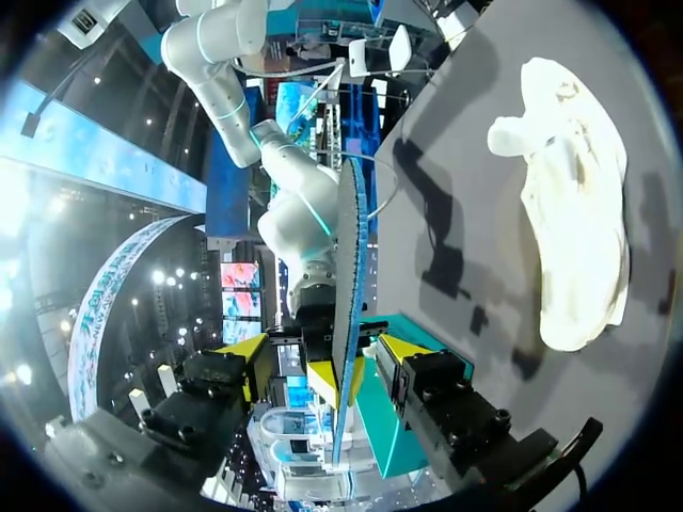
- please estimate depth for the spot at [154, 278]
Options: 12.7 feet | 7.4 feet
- 12.7 feet
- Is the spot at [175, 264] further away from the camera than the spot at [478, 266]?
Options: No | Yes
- Yes
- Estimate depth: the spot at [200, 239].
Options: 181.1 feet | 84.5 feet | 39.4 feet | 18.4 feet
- 18.4 feet
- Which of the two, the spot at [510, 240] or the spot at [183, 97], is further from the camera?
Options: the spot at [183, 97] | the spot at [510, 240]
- the spot at [183, 97]
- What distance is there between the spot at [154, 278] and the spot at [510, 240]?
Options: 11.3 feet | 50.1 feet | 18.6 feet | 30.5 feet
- 18.6 feet
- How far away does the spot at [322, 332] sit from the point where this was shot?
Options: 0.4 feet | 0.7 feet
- 0.7 feet
